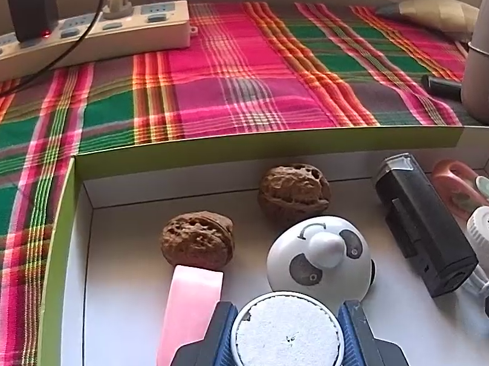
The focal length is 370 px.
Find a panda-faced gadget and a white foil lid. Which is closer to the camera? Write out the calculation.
Panda-faced gadget: at (320, 257), depth ≈ 14.0 cm
White foil lid: at (287, 342), depth ≈ 10.6 cm
Comparison: 10.6 < 14.0
Closer: white foil lid
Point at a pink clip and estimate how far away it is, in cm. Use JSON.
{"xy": [468, 188], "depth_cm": 17.8}
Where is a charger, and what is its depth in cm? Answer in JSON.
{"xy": [32, 4], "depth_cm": 23.5}
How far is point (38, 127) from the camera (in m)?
0.213
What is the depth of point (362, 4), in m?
0.456
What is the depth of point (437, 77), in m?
0.296
